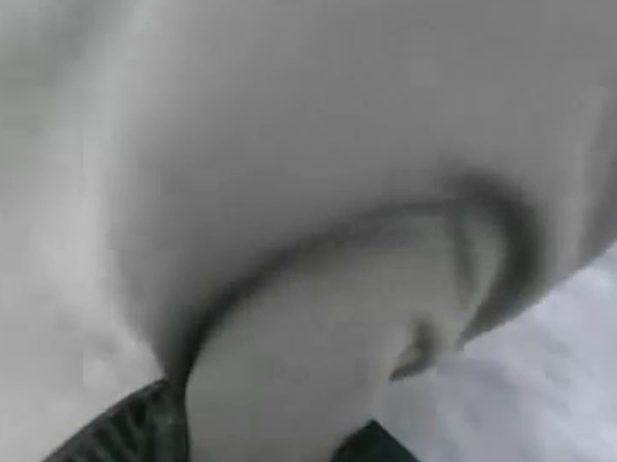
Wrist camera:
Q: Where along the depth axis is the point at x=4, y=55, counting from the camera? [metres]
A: I'd estimate 0.149m.
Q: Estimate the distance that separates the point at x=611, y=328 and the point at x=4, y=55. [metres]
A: It's about 0.136m.
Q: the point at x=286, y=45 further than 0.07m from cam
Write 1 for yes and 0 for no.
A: 1
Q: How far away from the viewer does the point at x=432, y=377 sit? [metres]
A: Estimated at 0.170m.
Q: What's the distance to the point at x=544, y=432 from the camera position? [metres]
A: 0.174m, roughly.
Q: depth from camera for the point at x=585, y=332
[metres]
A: Its depth is about 0.165m.
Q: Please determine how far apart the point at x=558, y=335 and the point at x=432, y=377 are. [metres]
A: ~0.028m
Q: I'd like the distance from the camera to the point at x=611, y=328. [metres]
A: Its depth is about 0.165m.
